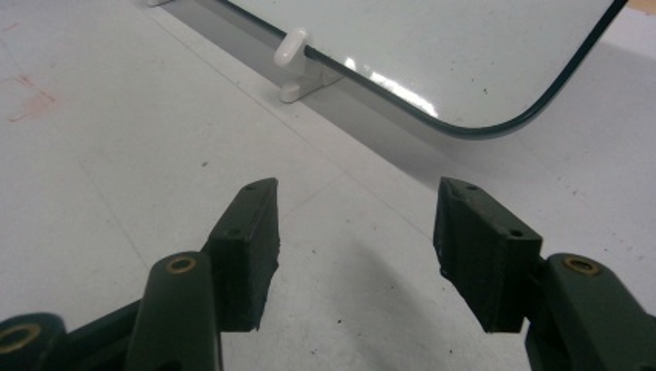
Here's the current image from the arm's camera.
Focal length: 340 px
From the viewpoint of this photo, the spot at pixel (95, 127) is 18 centimetres away.
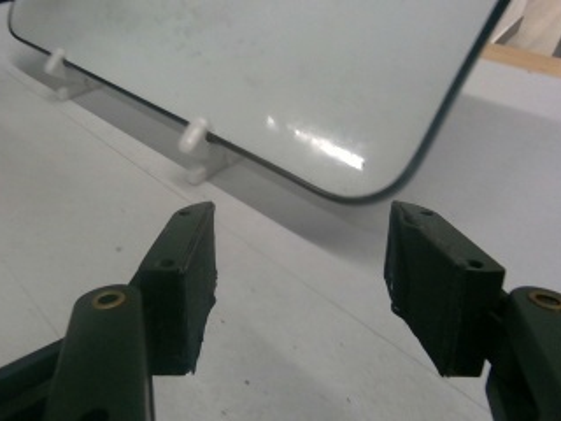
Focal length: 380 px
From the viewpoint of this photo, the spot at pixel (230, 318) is 17 centimetres away.
